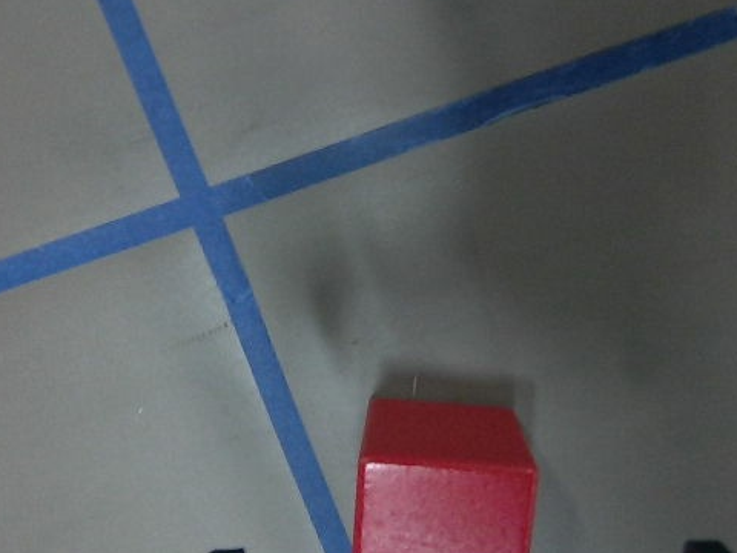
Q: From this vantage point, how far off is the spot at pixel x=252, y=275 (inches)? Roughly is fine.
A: 9 in
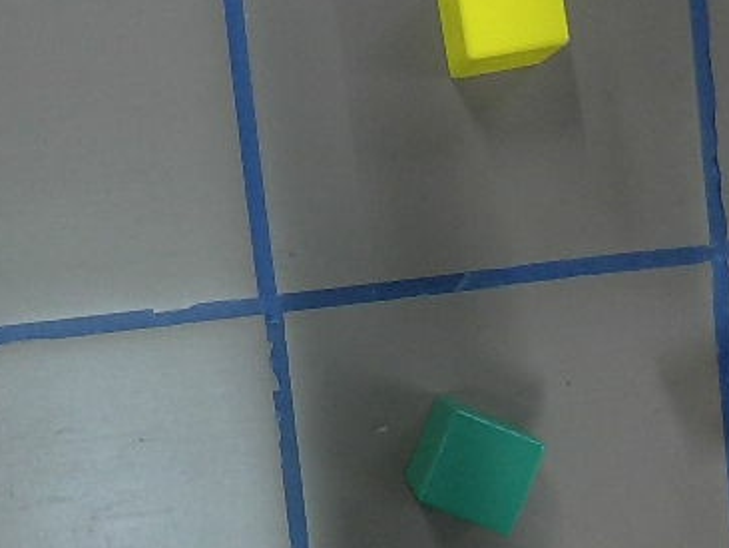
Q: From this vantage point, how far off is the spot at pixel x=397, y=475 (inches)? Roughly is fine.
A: 20 in
